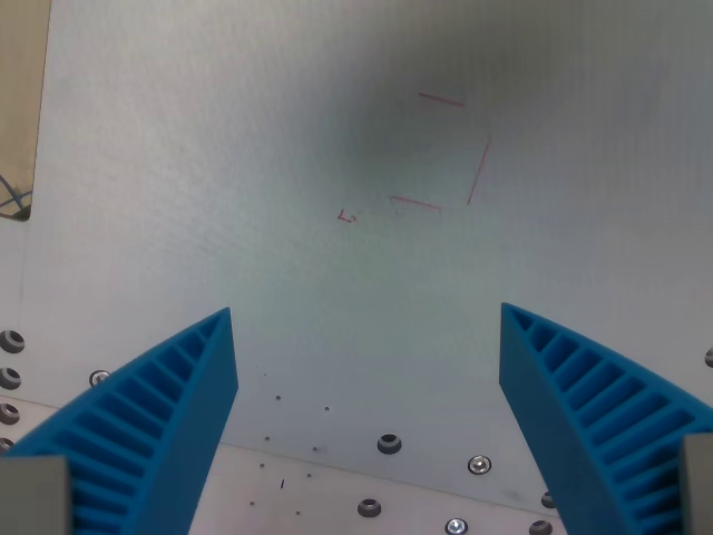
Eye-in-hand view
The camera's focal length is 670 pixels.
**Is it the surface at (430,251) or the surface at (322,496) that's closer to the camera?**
surface at (430,251)

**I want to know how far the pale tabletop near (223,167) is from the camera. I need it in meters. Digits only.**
0.418

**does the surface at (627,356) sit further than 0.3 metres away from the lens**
yes

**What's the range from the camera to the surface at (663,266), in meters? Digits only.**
0.441

